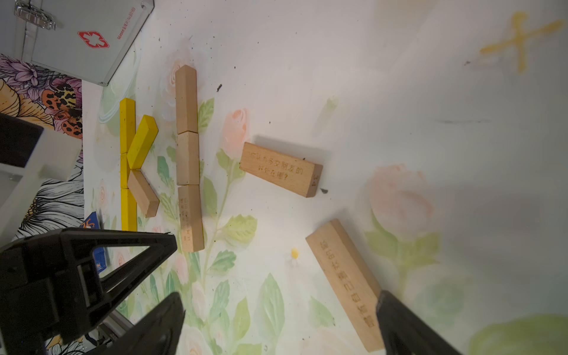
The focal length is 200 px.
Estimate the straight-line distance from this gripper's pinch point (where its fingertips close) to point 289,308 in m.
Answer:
0.10

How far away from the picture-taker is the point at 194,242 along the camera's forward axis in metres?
0.24

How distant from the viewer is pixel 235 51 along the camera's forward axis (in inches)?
8.33

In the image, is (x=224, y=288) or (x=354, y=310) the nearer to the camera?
(x=354, y=310)

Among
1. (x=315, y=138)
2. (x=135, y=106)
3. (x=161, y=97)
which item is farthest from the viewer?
(x=135, y=106)

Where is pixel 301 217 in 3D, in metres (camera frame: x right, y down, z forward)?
(0.019, 0.025, 0.168)

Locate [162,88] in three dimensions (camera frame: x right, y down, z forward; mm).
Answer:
(-178, -138, 305)

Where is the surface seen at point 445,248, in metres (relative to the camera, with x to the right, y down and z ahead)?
(0.096, 0.034, 0.114)

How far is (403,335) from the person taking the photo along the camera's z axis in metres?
0.07

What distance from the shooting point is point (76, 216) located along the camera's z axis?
60.8cm

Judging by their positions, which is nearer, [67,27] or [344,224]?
[344,224]

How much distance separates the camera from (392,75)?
129mm

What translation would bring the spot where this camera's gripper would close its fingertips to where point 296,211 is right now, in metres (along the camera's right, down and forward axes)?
(0.014, -0.029, 0.076)

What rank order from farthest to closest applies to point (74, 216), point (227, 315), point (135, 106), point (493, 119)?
point (74, 216)
point (135, 106)
point (227, 315)
point (493, 119)

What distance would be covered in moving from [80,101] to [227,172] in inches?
28.87

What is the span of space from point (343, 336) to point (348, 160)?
122 millimetres

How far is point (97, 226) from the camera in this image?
46.7 cm

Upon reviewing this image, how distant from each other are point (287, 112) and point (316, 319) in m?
0.16

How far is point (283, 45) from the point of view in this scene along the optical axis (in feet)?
0.58

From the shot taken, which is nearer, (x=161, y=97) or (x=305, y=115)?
(x=305, y=115)

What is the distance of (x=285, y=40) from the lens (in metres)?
0.17

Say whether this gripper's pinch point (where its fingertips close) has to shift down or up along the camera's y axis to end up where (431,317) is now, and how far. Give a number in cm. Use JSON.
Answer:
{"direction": "down", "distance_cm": 2.3}

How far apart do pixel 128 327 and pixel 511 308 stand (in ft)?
1.75

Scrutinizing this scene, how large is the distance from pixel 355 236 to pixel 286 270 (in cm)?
7.0

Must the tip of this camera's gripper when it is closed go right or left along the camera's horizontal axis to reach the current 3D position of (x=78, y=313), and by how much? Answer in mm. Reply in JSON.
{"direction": "left", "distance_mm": 133}

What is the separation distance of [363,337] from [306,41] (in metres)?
0.21

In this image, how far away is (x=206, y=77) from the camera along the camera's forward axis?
0.791 feet
